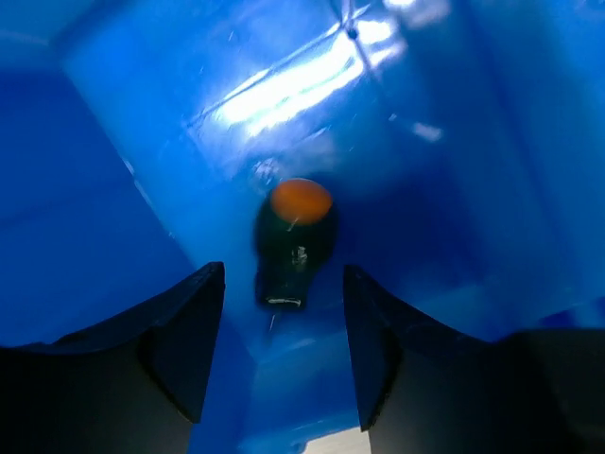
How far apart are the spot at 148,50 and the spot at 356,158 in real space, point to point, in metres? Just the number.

0.109

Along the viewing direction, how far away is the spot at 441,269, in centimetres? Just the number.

18.3

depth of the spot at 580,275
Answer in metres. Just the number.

0.167

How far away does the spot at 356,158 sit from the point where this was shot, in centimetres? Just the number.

17.2

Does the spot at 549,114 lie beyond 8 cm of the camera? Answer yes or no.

Yes

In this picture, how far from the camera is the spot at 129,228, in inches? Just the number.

7.1

